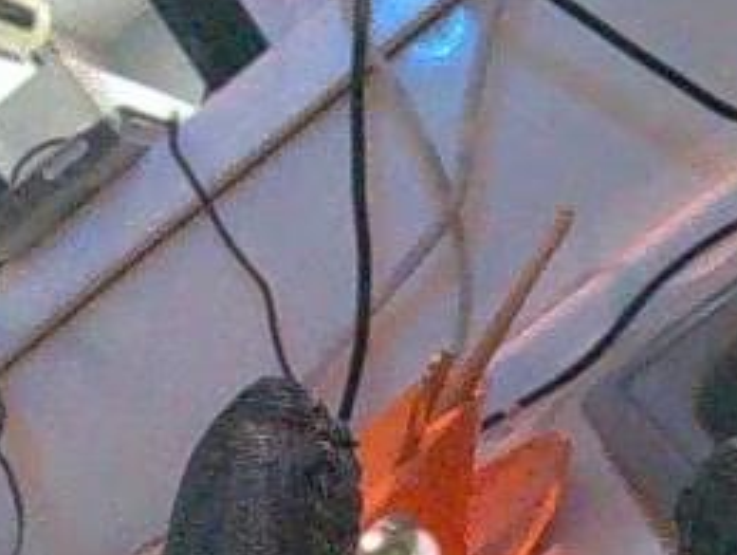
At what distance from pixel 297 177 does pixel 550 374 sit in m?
0.168

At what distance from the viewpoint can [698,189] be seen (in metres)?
0.611

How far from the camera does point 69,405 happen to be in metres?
0.639

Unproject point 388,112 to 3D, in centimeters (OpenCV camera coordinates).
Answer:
(1.1, -8.3, 60.7)

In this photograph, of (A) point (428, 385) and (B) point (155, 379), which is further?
(B) point (155, 379)

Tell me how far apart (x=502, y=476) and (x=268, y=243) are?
0.681ft

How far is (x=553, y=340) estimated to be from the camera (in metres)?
0.614

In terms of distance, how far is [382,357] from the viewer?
624 mm

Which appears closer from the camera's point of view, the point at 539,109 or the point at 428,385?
the point at 428,385

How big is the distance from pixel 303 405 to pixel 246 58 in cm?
59.2

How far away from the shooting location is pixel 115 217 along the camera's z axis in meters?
0.621

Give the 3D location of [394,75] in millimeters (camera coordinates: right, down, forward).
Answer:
(14, -100, 602)

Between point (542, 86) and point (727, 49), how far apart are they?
3.83 inches

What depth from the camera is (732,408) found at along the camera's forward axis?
1.558ft

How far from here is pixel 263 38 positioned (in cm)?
67.5

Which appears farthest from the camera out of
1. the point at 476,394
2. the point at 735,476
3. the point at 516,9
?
the point at 516,9

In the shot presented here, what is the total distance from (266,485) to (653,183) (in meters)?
0.551

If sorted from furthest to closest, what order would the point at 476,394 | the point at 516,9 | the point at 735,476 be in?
the point at 516,9
the point at 476,394
the point at 735,476

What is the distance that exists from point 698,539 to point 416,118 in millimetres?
519

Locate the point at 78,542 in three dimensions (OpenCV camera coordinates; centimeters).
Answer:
(-16.3, 14.9, 64.2)

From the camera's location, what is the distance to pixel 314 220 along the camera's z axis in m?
0.613

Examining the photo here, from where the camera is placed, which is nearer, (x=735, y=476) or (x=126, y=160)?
(x=735, y=476)

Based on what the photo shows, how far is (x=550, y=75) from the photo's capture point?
60.6 centimetres
